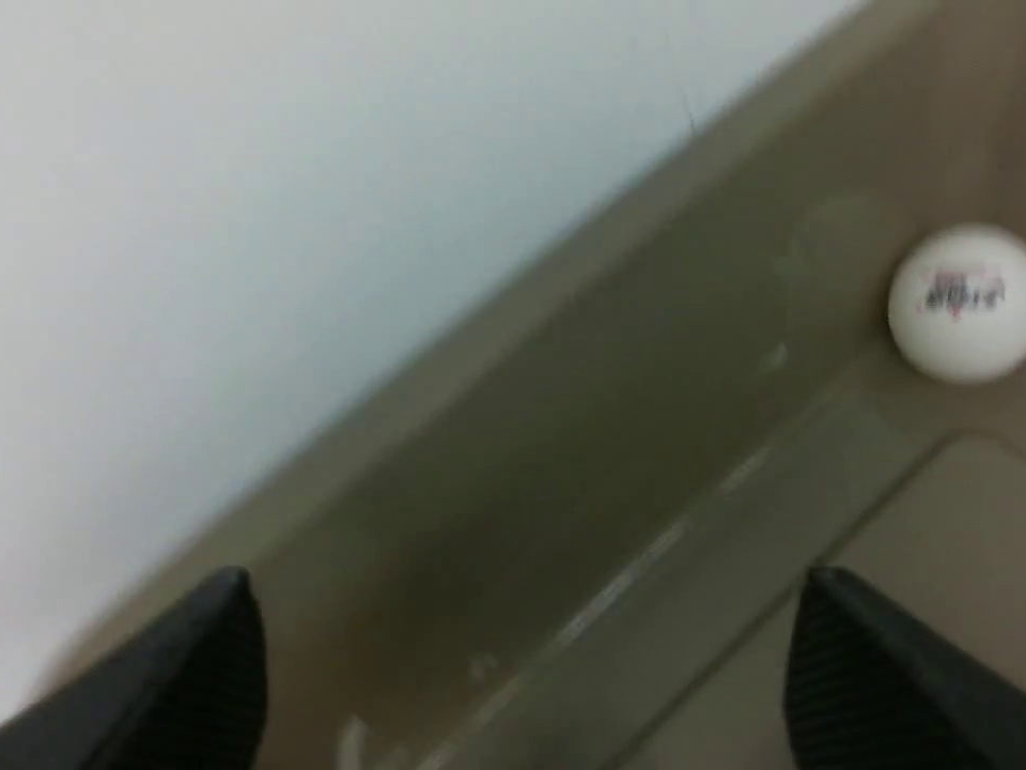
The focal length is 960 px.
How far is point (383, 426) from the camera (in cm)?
20.6
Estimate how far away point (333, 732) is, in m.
0.228
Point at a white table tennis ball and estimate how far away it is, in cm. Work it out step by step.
Position in the image: (968, 290)
Edges: (968, 224), (968, 383)
Span in pixels = 383 - 224 = 159 px
True span ≈ 4.7 cm
Distance = focal length · true span / span in pixels = 960 · 4.7 / 159 = 28.4 cm
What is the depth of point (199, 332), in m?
0.178
